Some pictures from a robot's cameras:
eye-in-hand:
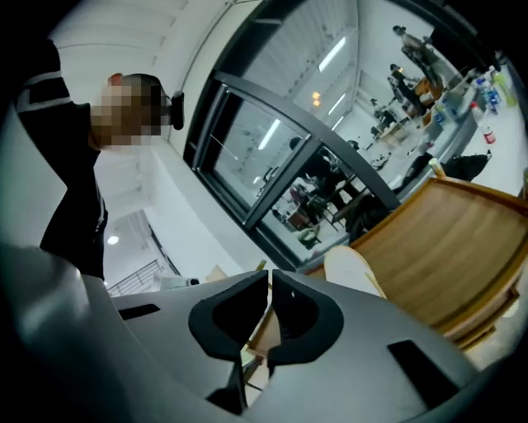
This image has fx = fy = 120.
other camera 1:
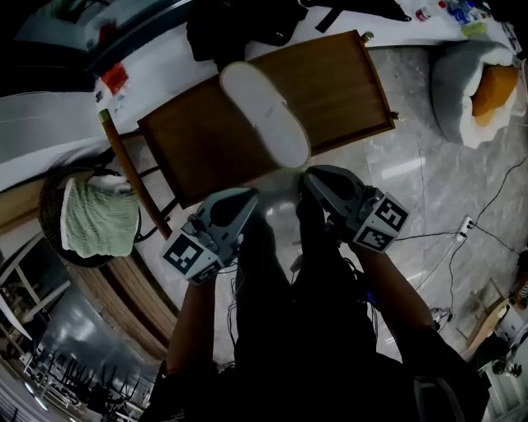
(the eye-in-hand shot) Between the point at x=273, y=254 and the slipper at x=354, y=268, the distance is 0.874 m.
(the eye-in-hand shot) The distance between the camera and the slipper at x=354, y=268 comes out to 0.221 m.
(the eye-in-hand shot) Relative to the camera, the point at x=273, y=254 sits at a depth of 1.047 m.
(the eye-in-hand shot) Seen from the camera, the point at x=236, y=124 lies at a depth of 0.925 m.
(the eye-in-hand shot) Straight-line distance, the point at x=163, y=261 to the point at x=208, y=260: 5.269 m.
